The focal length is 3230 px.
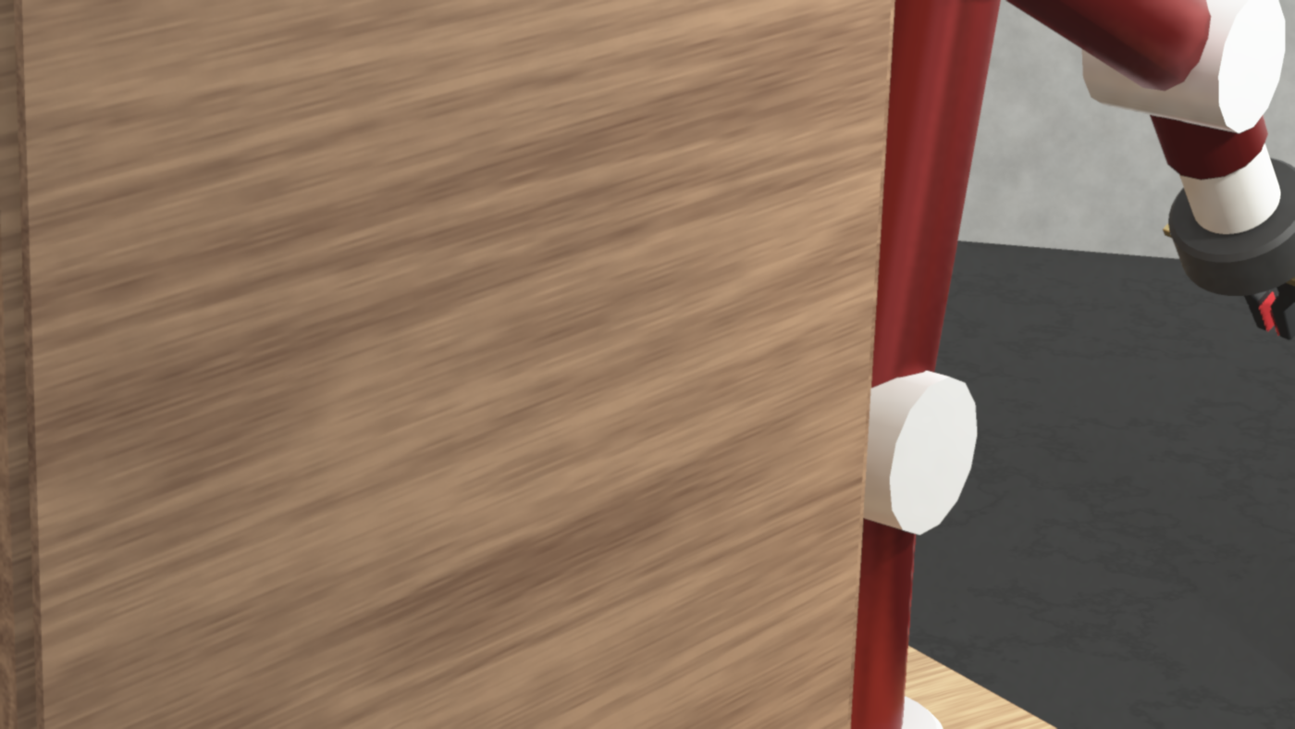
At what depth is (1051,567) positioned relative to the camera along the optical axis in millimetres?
3482

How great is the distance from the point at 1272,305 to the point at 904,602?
0.416m

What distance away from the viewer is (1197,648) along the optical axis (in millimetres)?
3295

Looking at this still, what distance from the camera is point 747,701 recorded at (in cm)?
130.6

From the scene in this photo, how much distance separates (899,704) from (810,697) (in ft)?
0.610

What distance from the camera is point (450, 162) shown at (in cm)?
108.1

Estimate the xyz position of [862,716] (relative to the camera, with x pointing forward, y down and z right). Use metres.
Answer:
(1.507, 0.164, 0.100)

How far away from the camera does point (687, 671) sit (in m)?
1.266

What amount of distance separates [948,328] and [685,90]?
3.079 m

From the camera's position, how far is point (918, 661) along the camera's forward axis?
5.550 feet

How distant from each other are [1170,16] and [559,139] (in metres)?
0.566

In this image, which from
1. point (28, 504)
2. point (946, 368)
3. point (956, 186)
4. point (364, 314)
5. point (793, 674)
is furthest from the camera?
point (946, 368)

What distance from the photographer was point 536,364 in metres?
1.144

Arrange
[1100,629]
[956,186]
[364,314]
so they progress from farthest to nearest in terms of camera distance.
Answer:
[1100,629]
[956,186]
[364,314]

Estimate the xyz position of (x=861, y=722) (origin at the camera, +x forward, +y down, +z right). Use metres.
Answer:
(1.508, 0.168, 0.100)

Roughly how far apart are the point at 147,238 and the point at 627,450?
27.3 centimetres

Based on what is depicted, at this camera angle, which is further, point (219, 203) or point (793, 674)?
point (793, 674)

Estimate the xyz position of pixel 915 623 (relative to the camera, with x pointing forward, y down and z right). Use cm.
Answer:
(332.8, 26.8, 27.6)

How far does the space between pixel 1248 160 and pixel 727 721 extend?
568 mm

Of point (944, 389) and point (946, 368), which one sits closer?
point (944, 389)

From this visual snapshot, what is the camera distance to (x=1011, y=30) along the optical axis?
449.3 cm

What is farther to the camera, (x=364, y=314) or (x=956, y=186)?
(x=956, y=186)

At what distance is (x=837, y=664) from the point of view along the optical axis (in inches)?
53.31
